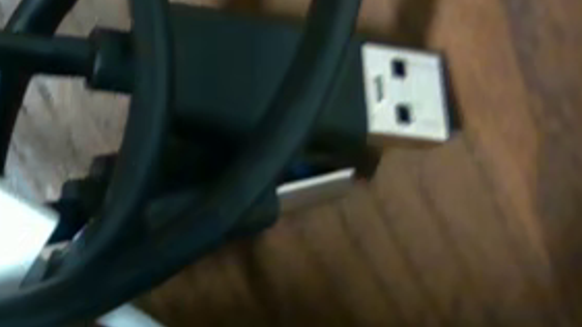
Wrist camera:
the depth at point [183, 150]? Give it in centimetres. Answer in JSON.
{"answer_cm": 8.5}
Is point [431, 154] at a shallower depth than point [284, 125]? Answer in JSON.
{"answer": false}
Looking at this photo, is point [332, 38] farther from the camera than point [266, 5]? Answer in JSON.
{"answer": false}
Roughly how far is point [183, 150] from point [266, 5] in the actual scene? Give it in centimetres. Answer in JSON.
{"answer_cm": 2.3}
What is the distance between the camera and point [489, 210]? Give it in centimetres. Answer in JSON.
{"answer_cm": 10.0}
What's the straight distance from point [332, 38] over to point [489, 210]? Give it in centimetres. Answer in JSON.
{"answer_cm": 4.1}
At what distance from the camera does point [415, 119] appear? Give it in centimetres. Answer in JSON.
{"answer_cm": 9.5}
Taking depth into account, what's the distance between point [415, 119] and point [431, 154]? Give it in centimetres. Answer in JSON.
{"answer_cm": 0.6}
